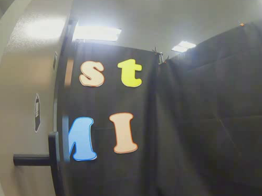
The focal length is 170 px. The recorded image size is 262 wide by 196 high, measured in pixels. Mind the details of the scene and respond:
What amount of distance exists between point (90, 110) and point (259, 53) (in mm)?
1136

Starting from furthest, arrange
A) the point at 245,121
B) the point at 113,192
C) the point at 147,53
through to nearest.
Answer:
the point at 147,53 → the point at 113,192 → the point at 245,121

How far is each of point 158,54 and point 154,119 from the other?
2.415 ft

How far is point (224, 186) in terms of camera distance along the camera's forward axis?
0.685m

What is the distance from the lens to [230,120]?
0.769m

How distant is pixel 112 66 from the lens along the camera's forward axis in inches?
55.53

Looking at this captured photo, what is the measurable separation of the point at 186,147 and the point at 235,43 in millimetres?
822

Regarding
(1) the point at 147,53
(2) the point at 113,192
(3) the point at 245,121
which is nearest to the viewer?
(3) the point at 245,121

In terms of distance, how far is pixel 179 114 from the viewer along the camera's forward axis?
116.7 centimetres

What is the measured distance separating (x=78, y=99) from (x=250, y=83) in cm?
109.9

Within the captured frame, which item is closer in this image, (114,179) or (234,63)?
(234,63)

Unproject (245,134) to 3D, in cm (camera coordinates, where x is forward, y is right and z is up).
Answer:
(66.9, 54.1, -17.5)

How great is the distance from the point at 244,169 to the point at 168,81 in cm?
93.2

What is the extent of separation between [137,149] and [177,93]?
1.824 ft

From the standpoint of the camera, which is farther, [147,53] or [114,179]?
[147,53]

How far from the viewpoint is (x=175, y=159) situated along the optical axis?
1.048 meters

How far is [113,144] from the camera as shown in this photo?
1.177 meters

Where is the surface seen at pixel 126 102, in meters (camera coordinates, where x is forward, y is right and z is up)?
(1.330, -0.033, -0.038)

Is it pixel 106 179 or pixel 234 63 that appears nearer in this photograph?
pixel 234 63

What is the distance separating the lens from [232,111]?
2.532ft

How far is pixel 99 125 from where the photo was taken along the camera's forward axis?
1202mm

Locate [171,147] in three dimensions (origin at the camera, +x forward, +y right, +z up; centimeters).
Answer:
(110.9, 27.6, -38.7)

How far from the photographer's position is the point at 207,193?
767 millimetres
